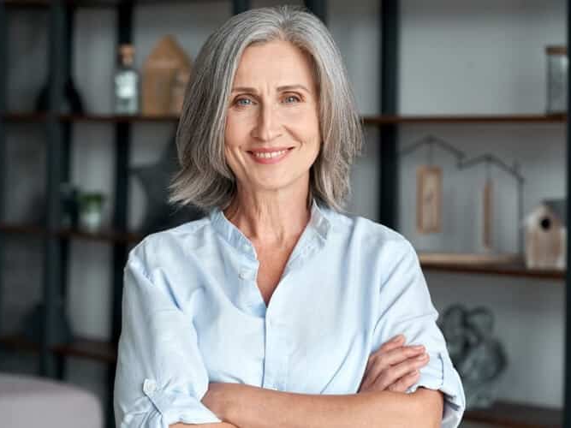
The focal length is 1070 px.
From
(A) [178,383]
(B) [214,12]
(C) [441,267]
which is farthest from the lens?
(B) [214,12]

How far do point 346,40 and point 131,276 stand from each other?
252 centimetres

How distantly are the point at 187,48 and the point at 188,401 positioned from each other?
121 inches

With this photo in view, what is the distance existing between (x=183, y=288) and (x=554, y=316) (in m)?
2.26

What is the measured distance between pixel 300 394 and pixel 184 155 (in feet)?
1.52

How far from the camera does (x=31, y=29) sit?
492cm

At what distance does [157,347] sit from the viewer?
1.71 metres

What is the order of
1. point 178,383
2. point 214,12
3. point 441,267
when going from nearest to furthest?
1. point 178,383
2. point 441,267
3. point 214,12

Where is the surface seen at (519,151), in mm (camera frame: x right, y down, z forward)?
(828, -220, 3785)

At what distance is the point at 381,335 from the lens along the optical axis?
177cm

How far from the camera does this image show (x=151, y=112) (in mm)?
4437

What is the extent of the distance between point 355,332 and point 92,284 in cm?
331

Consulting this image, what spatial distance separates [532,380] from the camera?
3797mm

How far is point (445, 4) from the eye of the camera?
155 inches

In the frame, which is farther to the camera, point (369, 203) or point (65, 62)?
point (65, 62)

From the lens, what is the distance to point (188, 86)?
1791 millimetres

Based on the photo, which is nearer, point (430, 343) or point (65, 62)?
point (430, 343)

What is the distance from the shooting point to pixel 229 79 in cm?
171

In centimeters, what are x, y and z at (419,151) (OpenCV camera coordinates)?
(50, -23, 399)

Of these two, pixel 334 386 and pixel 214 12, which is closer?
pixel 334 386

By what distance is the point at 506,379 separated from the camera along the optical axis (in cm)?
385

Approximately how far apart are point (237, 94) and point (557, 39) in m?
2.24

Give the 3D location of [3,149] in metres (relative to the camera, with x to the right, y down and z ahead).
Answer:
(-1.27, -0.29, 4.80)
